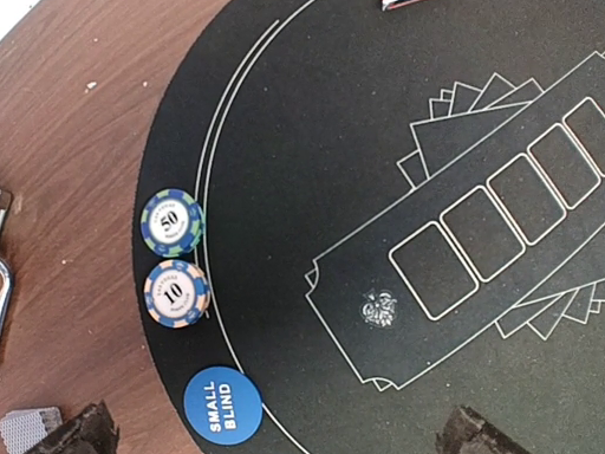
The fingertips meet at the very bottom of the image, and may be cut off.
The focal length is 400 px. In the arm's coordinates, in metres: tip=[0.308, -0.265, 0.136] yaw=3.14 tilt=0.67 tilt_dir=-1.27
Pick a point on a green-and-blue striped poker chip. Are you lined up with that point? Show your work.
Green-and-blue striped poker chip: at (171, 222)
Going straight down, the gripper lands at: (327, 369)
Gap right in the image ~ -0.090 m
Gap up in the image ~ 0.084 m
Image right, in the arm's axes = (cos(yaw), sin(yaw)) = (cos(3.14), sin(3.14)) = (-1.000, 0.002)
Image up, in the arm's axes = (-sin(yaw), cos(yaw)) = (-0.002, -1.000)
Move = gap right * image right + gap up * image up = -0.090 * (-1.000, 0.002) + 0.084 * (-0.002, -1.000) = (0.090, -0.084) m
Goal = tip + move = (0.308, -0.265) + (0.090, -0.084) = (0.398, -0.349) m
Distance to move = sqrt(0.090**2 + (-0.084)**2) = 0.123 m
Lined up (within 0.02 m)? 0.123 >= 0.02, so no
